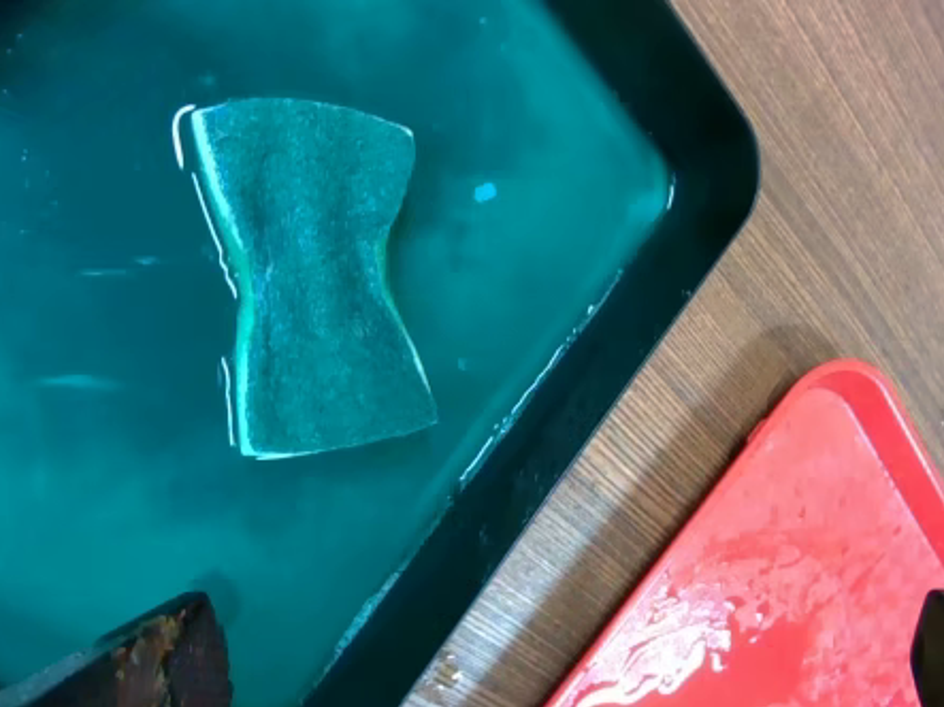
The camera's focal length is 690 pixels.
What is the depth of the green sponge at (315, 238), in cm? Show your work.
Actual span ≈ 8.8 cm
Edges: (292, 100), (350, 446)
Span in pixels = √((350 - 292)² + (446 - 100)²) = 351 px
Depth = focal length × actual span / span in pixels = 690 × 8.8 / 351 = 17.3 cm
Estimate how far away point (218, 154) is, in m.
0.16
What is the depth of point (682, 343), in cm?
27.8
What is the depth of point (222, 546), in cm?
19.8
